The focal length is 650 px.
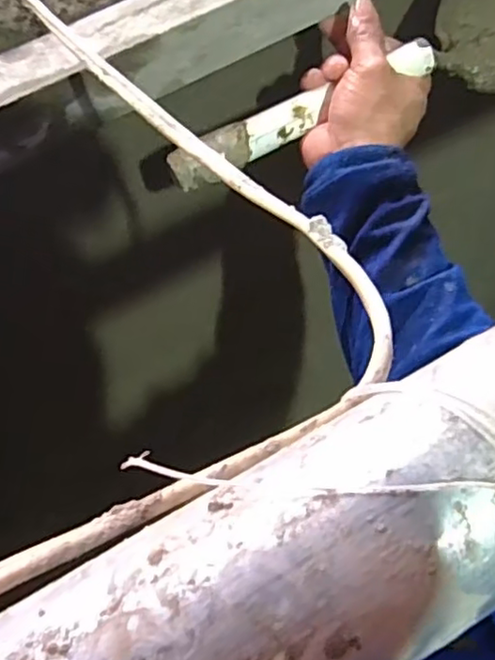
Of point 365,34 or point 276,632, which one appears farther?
point 365,34

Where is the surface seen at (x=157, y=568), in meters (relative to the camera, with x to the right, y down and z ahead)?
(-0.015, 0.041, 0.116)

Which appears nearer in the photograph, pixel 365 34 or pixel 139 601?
pixel 139 601

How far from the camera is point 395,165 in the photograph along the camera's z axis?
38.6 centimetres

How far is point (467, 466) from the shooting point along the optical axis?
112 millimetres

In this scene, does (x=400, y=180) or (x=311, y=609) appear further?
(x=400, y=180)

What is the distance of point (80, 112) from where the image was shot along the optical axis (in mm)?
411

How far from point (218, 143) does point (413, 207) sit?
0.132m

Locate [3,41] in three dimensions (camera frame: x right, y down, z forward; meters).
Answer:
(-0.146, -0.175, 0.406)

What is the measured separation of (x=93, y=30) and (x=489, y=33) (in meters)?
0.289

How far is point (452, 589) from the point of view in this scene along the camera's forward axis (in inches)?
4.34

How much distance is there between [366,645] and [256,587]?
0.82 inches

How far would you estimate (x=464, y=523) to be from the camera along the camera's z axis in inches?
4.33

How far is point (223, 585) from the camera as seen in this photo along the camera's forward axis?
110 mm

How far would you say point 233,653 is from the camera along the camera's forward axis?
4.18 inches

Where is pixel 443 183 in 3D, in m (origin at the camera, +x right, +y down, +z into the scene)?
(0.269, -0.200, 0.863)

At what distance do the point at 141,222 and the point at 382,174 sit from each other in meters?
0.267

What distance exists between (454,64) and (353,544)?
1.429 feet

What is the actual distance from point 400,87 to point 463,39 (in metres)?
0.113

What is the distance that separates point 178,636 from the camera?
0.108 meters

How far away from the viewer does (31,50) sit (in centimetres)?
40.3
